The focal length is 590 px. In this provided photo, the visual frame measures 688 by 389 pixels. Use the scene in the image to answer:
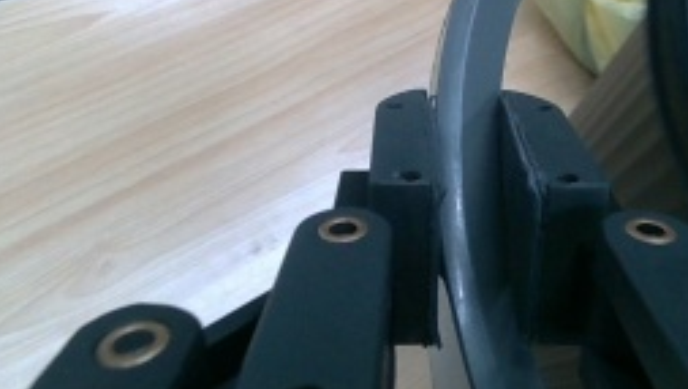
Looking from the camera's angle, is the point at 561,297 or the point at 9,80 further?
the point at 9,80

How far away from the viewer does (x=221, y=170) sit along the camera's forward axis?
0.394m

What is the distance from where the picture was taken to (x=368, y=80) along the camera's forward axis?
0.430 meters

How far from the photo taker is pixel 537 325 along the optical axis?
3.26 inches

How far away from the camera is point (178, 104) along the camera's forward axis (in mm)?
409

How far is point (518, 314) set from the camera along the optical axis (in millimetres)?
86

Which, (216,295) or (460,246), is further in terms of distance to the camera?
(216,295)

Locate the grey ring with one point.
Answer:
[479,172]

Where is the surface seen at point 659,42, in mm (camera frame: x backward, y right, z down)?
(-129, 75, -36)

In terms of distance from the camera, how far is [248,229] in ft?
1.248

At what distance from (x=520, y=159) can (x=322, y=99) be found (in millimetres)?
345

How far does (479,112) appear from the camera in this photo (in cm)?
9.9

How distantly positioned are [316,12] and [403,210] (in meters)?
0.394

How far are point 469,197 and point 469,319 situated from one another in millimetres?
20

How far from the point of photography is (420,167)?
83mm

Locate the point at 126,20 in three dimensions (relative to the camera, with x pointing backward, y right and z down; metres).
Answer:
(-0.429, -0.149, -0.122)

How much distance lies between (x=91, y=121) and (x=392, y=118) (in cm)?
34.5

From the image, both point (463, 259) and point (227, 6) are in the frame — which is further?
point (227, 6)
